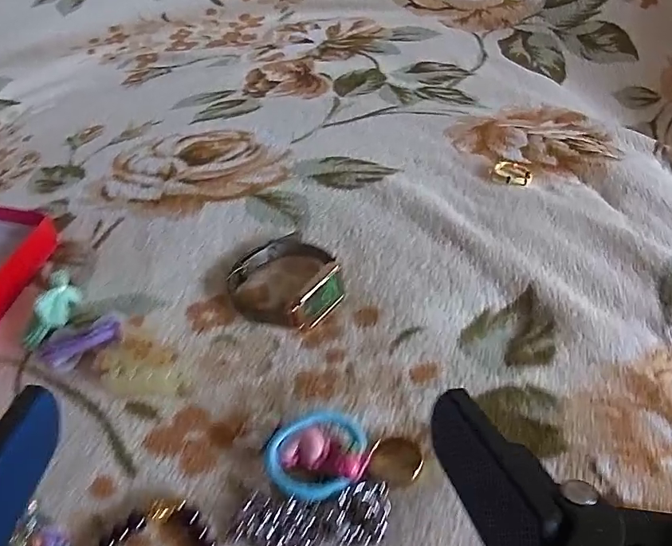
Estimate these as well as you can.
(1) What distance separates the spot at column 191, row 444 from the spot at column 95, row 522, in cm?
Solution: 5.6cm
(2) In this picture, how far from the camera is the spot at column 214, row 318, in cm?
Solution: 25.6cm
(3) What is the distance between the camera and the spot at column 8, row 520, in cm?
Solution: 7.1cm
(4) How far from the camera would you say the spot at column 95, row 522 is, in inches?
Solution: 6.6in
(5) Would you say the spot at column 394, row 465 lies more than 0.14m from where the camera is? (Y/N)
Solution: Y
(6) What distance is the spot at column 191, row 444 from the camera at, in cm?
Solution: 20.2cm
